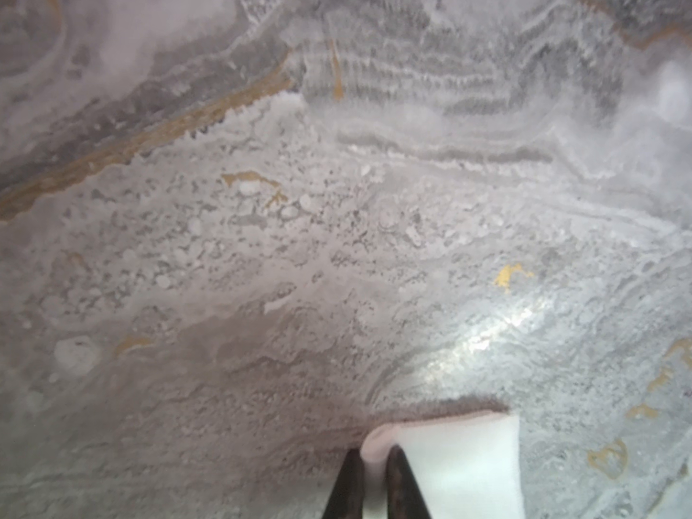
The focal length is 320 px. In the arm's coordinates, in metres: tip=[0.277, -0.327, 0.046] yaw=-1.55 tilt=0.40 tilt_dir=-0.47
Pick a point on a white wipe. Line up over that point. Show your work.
White wipe: at (461, 451)
Going straight down, the gripper lands at: (373, 453)
Gap right in the picture ≈ 0.026 m
Gap up in the picture ≈ 0.001 m
Picture right, in the arm's axes = (cos(yaw), sin(yaw)) = (cos(-1.55), sin(-1.55)) = (0.021, -1.000)
Picture up, in the arm's axes = (-sin(yaw), cos(yaw)) = (1.000, 0.021)
Move = gap right × picture right + gap up × picture up = 0.026 × (0.021, -1.000) + 0.001 × (1.000, 0.021) = (0.002, -0.026) m
Goal = tip + move = (0.277, -0.327) + (0.002, -0.026) = (0.279, -0.353) m
Length of the move = √(0.002² + (-0.026)²) = 0.026 m
Lined up already (within 0.02 m)? 0.026 ≥ 0.02, so no
